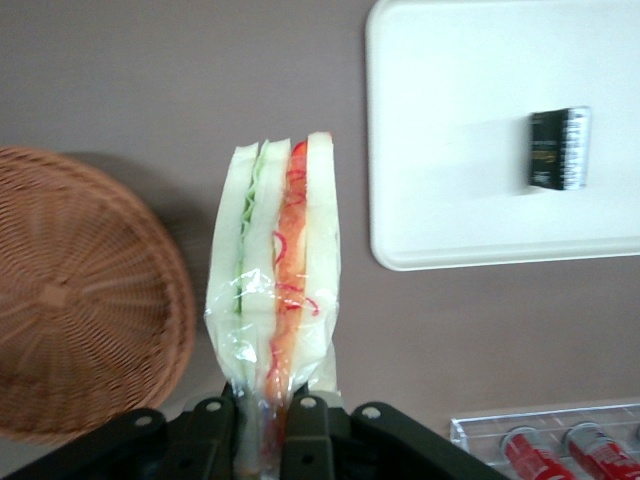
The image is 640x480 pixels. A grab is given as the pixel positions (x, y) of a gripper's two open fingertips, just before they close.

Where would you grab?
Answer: [[545, 193], [558, 101]]

